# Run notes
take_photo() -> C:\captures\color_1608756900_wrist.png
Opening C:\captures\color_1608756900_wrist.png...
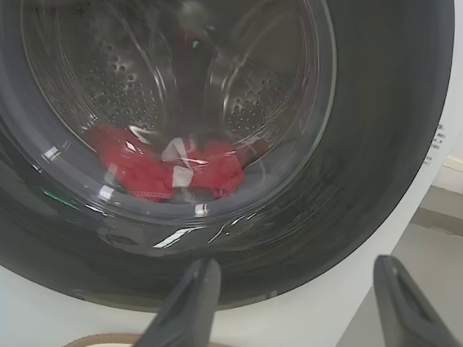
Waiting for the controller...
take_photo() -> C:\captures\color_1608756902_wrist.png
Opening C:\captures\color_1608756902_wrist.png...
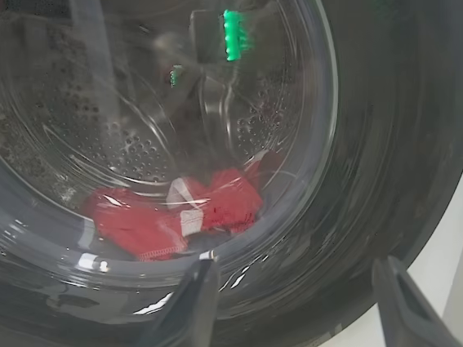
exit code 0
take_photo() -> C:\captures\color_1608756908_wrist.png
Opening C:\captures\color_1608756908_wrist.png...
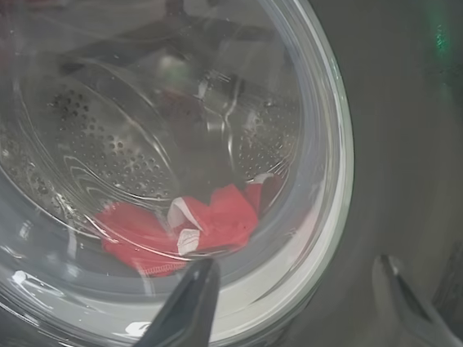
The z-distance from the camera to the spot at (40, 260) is 38.1 cm.
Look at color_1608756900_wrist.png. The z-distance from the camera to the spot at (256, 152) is 48.0 cm.
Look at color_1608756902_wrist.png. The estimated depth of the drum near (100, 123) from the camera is 40.4 cm.
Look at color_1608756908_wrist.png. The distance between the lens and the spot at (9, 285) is 36.7 cm.
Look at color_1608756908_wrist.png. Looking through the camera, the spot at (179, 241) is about 41.2 cm away.
